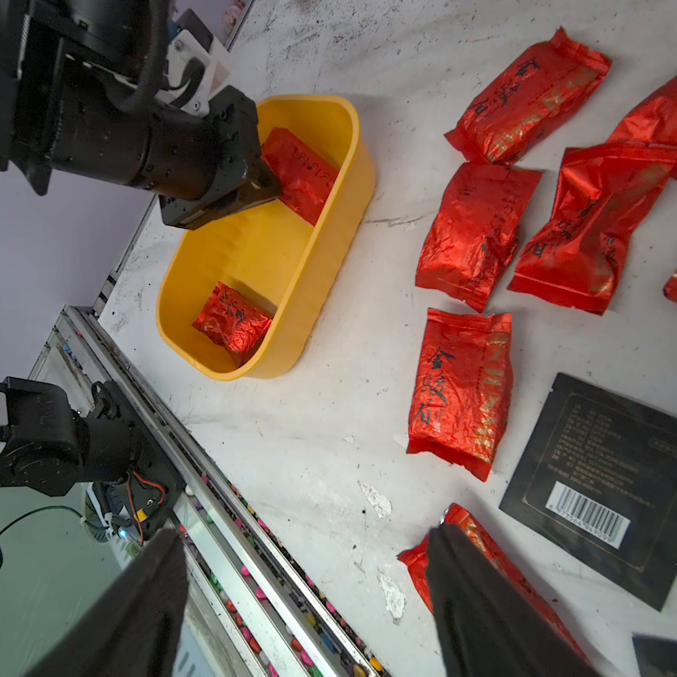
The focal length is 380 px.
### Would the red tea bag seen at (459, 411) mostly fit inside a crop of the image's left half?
no

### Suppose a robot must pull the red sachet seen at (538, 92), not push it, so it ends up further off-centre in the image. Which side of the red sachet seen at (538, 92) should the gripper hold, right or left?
right

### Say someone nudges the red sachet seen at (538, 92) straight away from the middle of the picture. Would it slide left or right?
right

